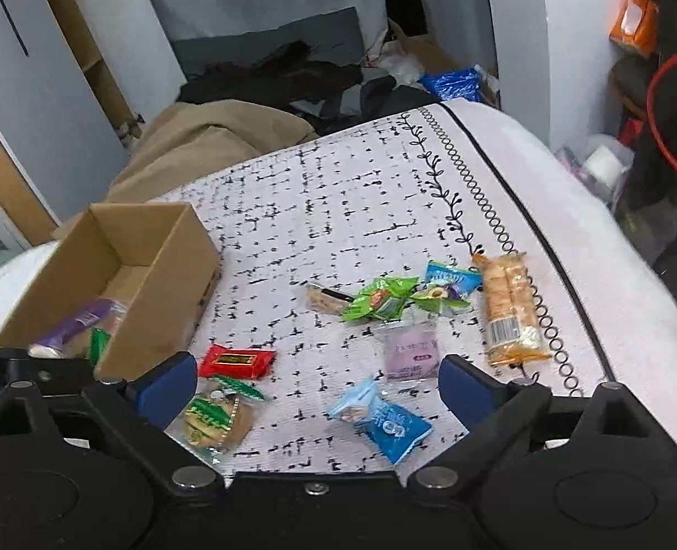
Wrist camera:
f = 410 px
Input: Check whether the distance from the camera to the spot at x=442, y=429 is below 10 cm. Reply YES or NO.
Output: NO.
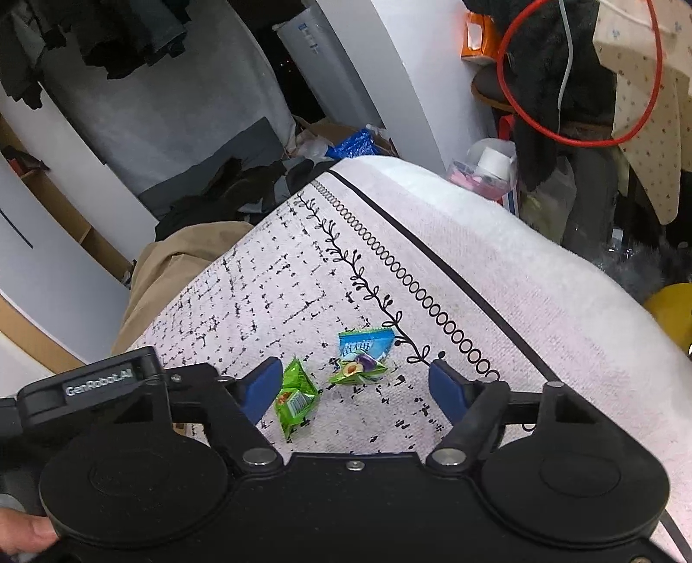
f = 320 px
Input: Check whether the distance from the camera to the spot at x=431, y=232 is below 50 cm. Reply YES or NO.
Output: YES.
